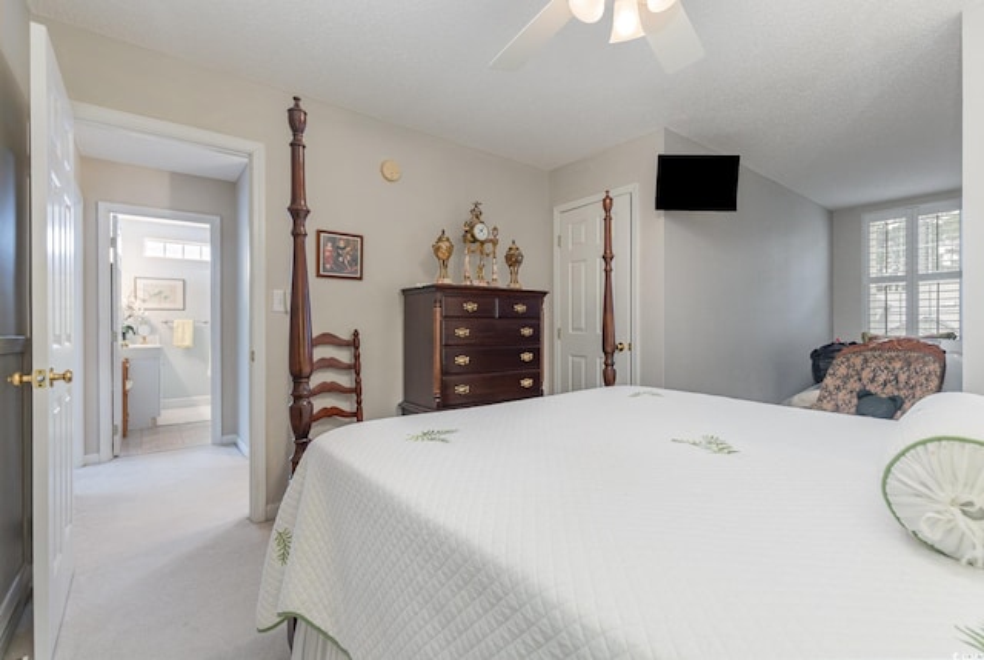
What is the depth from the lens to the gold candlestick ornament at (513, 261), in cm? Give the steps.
Edge pixels: (514, 240), (514, 287)
Physical size across the line of sight ≈ 35.6 cm
Apparent size = 287 − 240 = 47 px
Focal length ≈ 470 px
Depth = focal length × physical size ÷ apparent size = 470 × 35.6 ÷ 47 = 356.0 cm
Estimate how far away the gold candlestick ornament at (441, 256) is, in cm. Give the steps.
Edge pixels: (443, 229), (443, 282)
Physical size across the line of sight ≈ 35.5 cm
Apparent size = 282 − 229 = 53 px
Depth = focal length × physical size ÷ apparent size = 470 × 35.5 ÷ 53 = 314.8 cm
